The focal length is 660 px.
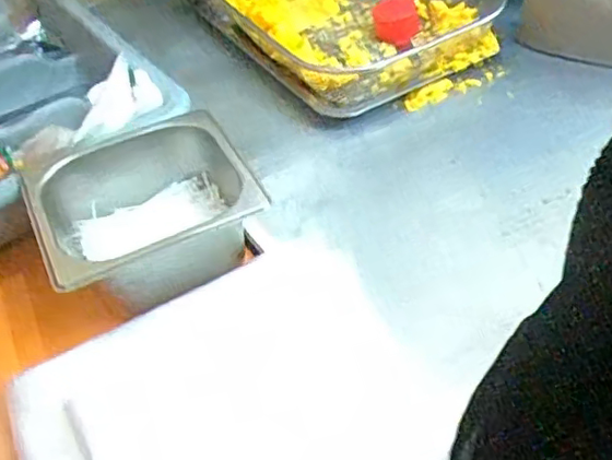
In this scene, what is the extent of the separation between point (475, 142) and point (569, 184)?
0.11 m

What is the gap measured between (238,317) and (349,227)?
0.465 feet

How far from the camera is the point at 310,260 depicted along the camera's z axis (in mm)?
578

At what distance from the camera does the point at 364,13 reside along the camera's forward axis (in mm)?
863

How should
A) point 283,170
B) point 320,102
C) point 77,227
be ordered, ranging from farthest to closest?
point 320,102 → point 283,170 → point 77,227

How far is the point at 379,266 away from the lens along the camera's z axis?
1.921ft

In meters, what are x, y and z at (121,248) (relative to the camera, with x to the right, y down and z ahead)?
(-0.169, 0.017, 0.621)

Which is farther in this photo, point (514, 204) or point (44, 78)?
point (44, 78)

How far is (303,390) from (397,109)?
0.34 metres

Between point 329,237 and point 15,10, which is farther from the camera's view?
point 15,10

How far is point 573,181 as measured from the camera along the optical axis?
0.63m

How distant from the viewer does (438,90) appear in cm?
73.2

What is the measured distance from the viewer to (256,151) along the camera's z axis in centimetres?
67.1

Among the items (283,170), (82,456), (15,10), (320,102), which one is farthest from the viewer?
(15,10)

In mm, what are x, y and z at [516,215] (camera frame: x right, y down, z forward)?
(197, -13, 614)

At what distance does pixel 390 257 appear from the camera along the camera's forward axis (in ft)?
1.95

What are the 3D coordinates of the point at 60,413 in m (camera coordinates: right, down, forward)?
(-0.176, 0.132, 0.483)

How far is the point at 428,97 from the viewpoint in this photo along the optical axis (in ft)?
2.38

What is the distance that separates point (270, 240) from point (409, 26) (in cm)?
38.9

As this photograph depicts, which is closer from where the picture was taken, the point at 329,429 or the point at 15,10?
the point at 329,429

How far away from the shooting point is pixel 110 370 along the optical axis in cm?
49.7

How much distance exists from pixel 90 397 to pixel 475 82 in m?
0.52

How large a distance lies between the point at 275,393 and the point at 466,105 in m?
0.39
